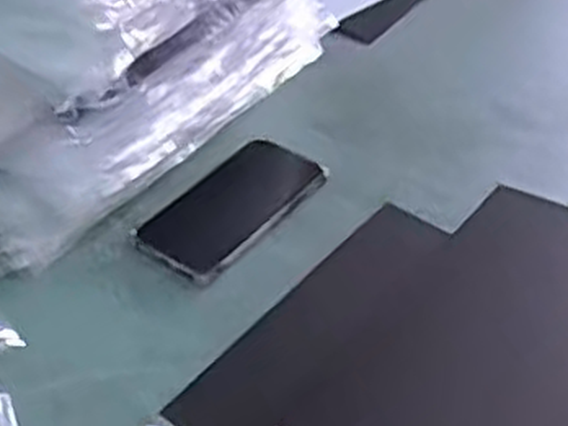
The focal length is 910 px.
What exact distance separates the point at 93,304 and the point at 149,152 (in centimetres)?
12.2

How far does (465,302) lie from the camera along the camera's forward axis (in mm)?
561

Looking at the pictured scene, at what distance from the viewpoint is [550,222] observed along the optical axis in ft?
1.835

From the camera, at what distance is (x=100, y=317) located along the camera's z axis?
2.201 ft

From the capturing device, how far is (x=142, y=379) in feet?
2.132

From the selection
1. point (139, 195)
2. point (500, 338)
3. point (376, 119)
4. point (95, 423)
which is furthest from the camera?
point (376, 119)

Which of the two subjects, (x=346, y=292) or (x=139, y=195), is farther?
(x=139, y=195)

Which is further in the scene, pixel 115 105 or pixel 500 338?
pixel 115 105

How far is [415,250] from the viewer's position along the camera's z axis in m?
0.602

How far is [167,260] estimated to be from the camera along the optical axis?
71.0cm

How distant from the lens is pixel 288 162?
0.814 m

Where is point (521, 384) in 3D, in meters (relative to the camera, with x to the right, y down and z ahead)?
(0.138, 0.100, 0.542)

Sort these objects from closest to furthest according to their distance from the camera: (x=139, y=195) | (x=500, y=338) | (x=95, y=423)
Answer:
(x=500, y=338)
(x=95, y=423)
(x=139, y=195)

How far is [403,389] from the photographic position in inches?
21.79

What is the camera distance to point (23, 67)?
0.585 meters

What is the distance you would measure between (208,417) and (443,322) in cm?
15.3

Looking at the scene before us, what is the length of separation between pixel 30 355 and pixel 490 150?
18.03 inches

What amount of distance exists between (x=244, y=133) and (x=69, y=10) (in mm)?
278

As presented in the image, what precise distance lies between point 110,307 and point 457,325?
0.264m

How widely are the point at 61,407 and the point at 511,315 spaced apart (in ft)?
1.003

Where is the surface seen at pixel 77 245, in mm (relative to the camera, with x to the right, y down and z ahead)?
(-164, 26, 713)

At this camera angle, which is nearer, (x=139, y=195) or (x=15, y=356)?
(x=15, y=356)

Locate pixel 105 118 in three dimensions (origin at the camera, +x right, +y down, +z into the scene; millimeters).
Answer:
(-131, -69, 658)
